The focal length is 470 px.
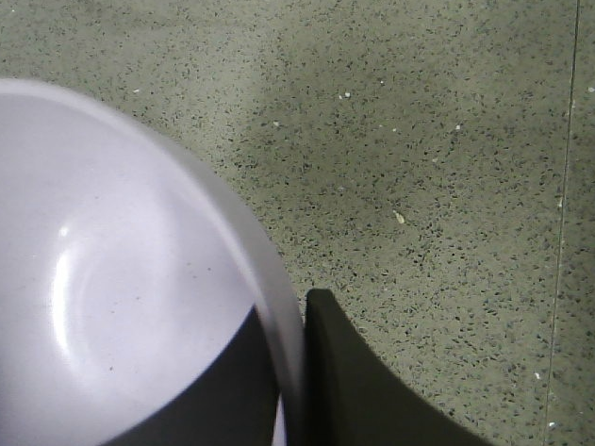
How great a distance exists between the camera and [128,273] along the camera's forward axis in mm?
152

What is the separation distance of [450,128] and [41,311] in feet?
0.81

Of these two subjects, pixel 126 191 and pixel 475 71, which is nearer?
pixel 126 191

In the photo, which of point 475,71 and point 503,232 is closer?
point 503,232

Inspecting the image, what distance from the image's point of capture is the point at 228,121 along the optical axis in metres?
0.33

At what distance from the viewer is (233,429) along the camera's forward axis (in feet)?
0.20

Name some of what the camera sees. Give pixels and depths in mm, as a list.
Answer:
- bowl [119, 280]: 154 mm

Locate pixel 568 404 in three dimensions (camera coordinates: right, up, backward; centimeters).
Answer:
(14.7, -9.9, -25.8)

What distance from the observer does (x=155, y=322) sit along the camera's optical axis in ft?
0.49

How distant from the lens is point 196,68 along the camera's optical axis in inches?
13.35

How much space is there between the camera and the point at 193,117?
1.083ft

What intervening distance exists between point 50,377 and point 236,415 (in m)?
0.12

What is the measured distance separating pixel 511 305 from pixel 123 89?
0.987 feet

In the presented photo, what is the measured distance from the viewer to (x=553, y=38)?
0.986ft

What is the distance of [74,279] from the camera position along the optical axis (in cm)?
15.8

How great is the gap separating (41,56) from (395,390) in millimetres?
395

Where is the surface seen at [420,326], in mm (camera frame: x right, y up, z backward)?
(72, -61, -277)

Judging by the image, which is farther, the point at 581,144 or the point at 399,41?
the point at 399,41
